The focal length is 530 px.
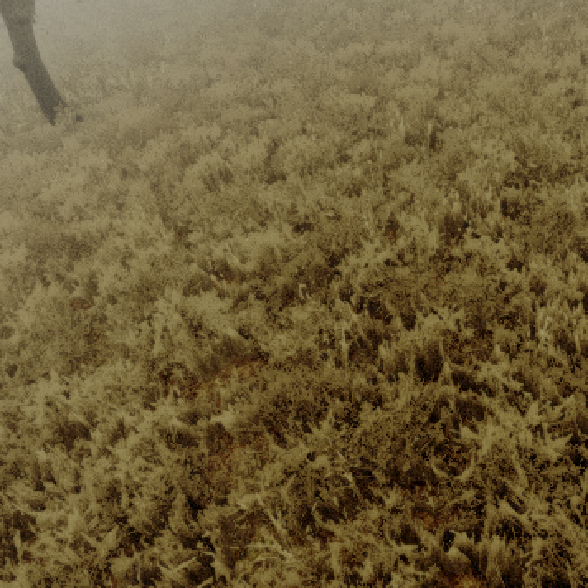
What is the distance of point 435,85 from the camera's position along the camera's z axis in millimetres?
7025

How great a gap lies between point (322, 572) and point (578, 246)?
306 cm

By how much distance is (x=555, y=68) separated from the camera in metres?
6.49

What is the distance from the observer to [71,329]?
5475 millimetres

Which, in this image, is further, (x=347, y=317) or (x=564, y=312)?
(x=347, y=317)

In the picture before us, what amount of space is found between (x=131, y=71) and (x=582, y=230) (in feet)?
31.7

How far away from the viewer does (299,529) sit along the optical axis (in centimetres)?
325

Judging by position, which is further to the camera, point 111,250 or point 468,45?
point 468,45

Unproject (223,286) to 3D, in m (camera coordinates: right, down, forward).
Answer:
(-0.64, -0.11, 5.16)

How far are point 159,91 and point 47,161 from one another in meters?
2.53

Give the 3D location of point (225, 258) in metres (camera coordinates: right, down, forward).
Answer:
(-0.67, -0.40, 5.54)

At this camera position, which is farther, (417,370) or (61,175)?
(61,175)

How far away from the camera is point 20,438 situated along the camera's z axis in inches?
172

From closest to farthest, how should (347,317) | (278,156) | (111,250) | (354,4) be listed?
(347,317) < (111,250) < (278,156) < (354,4)

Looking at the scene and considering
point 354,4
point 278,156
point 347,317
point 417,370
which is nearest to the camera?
point 417,370

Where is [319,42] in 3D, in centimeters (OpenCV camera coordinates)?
(54, -534, 1053)

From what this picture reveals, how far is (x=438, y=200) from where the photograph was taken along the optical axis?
15.9 ft

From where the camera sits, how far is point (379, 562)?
9.71ft

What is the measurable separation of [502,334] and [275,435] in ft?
5.86

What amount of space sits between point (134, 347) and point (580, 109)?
5171mm

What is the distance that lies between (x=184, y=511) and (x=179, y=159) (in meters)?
5.21

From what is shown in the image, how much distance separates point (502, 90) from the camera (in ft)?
20.1

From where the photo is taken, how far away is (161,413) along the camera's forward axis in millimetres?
3989
